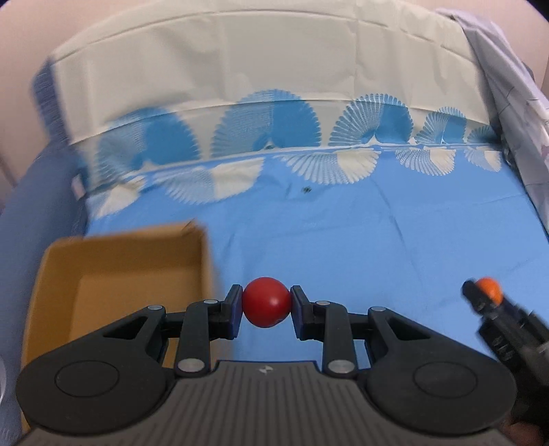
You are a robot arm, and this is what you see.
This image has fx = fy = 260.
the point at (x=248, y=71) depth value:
48 cm
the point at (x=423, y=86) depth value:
55 cm
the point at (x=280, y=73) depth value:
50 cm
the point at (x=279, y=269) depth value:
43 cm
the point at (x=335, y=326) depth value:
8 cm
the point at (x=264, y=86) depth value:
51 cm
